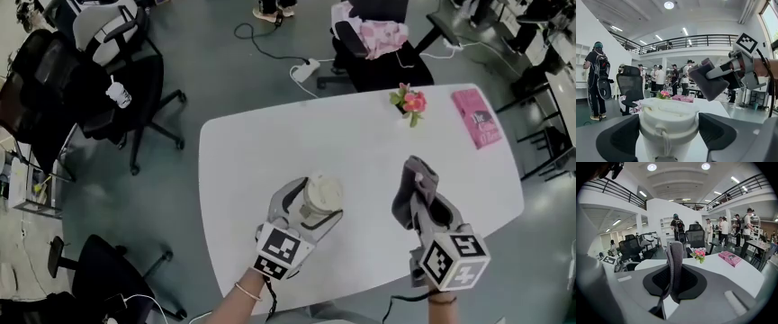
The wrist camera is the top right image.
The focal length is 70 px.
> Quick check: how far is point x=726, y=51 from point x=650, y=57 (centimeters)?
~487 cm.
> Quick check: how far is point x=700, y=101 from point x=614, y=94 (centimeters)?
~332 cm.
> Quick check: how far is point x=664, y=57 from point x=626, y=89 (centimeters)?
~389 cm.
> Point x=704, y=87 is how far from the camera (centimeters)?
~22 cm.
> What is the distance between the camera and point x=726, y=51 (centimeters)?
~311 cm.
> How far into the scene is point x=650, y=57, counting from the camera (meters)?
~4.90 m.
